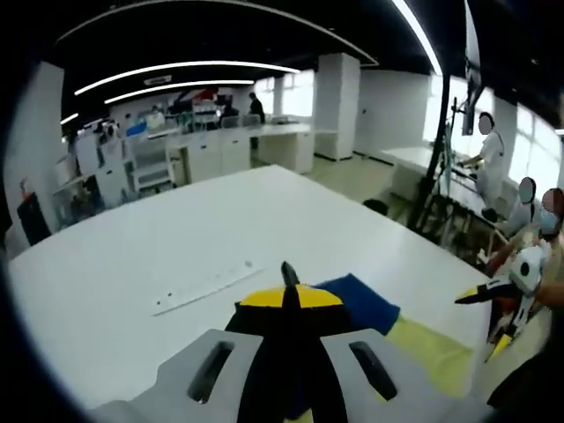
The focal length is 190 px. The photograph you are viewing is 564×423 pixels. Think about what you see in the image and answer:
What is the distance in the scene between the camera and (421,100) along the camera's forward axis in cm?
307.0

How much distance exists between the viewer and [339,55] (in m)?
3.118

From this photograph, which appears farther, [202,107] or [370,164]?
[202,107]

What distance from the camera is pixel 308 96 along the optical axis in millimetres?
4742

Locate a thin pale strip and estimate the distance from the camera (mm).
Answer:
(203, 286), 339 mm

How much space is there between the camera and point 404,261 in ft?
1.387

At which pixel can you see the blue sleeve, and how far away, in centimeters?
[357, 300], 32.2 centimeters

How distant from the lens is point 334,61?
326.6 cm

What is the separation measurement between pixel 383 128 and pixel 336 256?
4761mm

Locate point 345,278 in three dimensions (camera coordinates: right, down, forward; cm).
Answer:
(12.3, 15.7, 37.6)

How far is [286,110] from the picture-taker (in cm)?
545.1

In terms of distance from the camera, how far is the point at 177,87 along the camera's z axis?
4.459 metres

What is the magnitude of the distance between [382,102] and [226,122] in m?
3.828

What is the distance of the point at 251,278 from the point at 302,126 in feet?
12.231

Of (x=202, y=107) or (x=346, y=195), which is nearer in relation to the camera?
(x=346, y=195)

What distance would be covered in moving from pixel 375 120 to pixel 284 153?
113.35 inches

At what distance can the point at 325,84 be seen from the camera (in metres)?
3.685

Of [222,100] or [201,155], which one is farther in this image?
[222,100]

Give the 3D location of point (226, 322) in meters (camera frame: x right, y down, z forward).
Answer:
(-0.113, 0.208, 0.276)

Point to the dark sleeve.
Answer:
(522, 383)
